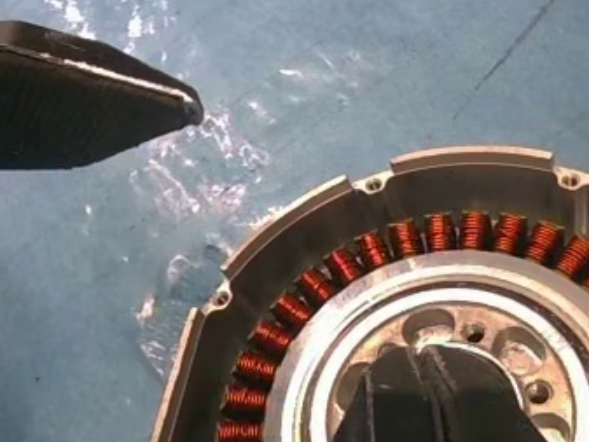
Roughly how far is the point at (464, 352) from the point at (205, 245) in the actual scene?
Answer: I get 9.1 cm.
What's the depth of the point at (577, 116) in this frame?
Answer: 16.5 cm from the camera.
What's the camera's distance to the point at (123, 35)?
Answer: 24.0 cm, roughly.
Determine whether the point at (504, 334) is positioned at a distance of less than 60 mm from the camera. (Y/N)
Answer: N
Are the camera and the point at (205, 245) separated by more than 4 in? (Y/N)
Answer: Y
